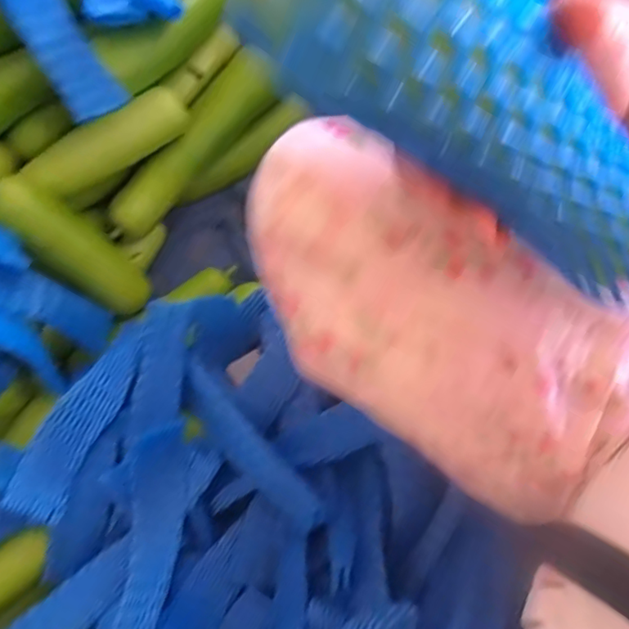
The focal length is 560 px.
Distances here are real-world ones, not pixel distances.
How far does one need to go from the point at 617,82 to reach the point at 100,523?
1.784 feet

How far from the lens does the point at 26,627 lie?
49.1 cm

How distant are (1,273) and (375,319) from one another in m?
0.383

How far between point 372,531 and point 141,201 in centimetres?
44.2

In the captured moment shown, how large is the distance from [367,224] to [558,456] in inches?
7.34

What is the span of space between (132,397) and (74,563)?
6.45 inches

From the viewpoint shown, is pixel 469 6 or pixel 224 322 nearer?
pixel 469 6

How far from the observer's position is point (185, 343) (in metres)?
0.600

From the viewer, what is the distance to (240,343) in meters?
0.619

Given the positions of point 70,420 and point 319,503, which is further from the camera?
point 70,420

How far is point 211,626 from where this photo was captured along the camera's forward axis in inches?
19.15

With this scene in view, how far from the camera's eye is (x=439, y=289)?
0.306 m

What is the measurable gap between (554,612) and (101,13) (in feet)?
1.977

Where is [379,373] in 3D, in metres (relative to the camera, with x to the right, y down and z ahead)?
(0.041, 0.037, 0.343)

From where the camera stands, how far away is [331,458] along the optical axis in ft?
1.764

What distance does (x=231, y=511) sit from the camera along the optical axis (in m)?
0.577

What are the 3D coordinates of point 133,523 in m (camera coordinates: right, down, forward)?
(-0.174, 0.203, 0.537)

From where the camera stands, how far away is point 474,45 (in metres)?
0.173

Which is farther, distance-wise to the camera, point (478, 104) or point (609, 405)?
point (609, 405)

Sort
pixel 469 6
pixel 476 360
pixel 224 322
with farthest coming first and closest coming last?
pixel 224 322
pixel 476 360
pixel 469 6

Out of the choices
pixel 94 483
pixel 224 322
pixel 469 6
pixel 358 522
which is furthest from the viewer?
pixel 224 322

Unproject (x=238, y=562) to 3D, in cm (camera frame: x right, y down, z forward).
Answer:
(-7.5, 24.5, 54.3)

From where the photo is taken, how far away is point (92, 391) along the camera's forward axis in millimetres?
566
